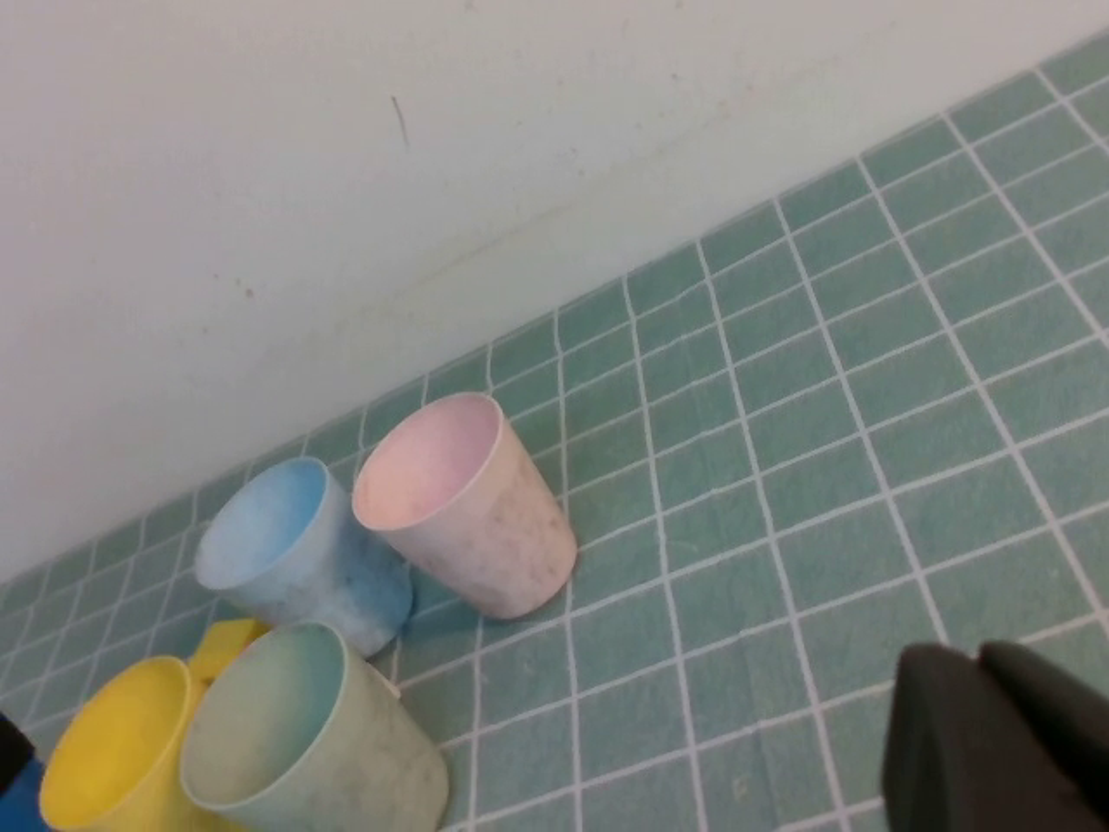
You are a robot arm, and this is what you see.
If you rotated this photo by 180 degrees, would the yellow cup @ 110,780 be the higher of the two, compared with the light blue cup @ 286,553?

yes

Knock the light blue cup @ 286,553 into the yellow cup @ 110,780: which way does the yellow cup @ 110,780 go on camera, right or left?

left

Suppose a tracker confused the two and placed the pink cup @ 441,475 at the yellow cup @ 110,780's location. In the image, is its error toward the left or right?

left

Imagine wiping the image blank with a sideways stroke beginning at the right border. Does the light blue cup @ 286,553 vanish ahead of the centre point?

no

